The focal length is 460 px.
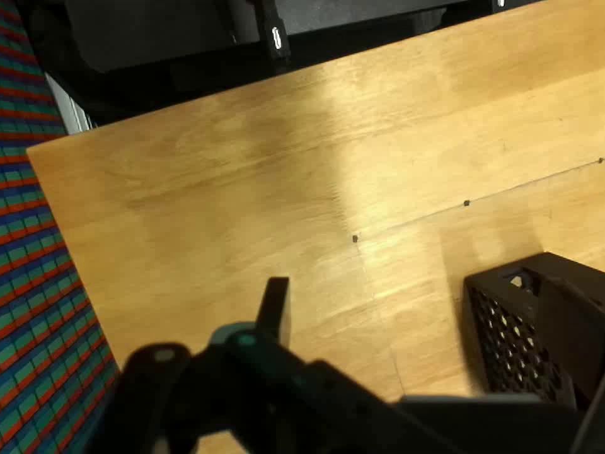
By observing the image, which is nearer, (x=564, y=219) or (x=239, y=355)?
(x=239, y=355)

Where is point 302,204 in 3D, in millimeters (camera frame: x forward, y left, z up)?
(383, 0, 19)

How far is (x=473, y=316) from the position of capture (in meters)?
0.40

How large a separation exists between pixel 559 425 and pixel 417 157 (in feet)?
1.04

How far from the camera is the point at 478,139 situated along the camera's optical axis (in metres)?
0.39

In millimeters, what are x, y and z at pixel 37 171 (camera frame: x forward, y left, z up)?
(366, 202, 43)

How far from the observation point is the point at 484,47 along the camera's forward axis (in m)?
0.38

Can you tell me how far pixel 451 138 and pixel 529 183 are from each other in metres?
0.08

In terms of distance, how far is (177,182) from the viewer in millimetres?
375

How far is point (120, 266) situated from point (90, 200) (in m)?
0.06

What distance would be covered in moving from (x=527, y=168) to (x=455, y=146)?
68mm

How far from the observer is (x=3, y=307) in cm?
64.3

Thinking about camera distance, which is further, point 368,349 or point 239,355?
point 368,349

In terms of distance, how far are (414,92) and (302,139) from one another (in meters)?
0.10

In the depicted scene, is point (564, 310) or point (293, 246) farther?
point (293, 246)

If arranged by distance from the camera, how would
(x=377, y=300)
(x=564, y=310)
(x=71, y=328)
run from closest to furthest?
(x=564, y=310), (x=377, y=300), (x=71, y=328)

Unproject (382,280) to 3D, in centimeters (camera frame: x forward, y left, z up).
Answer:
(39.5, -6.9, -4.6)

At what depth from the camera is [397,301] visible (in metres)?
0.40

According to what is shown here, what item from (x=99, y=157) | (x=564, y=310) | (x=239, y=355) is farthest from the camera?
(x=99, y=157)

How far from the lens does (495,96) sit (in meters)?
0.38

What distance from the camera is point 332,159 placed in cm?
38.0

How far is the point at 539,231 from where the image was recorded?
39.8 centimetres

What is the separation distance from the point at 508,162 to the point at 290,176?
0.618ft
